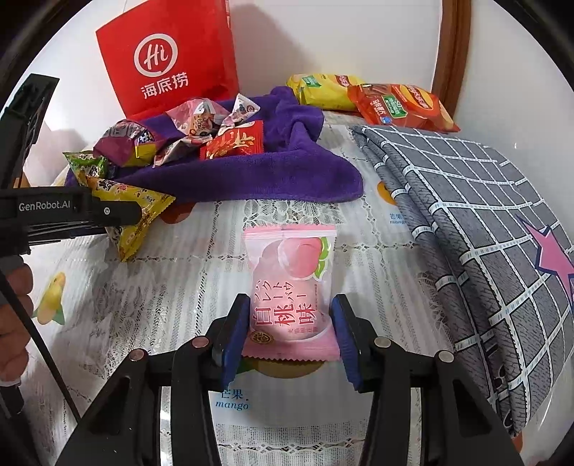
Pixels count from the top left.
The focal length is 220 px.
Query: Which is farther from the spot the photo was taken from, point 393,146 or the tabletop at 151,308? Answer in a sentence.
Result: Point 393,146 is deeper.
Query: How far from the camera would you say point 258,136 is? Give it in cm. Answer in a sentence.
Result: That's 19.5 cm.
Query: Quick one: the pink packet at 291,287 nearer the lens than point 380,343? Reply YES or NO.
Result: NO
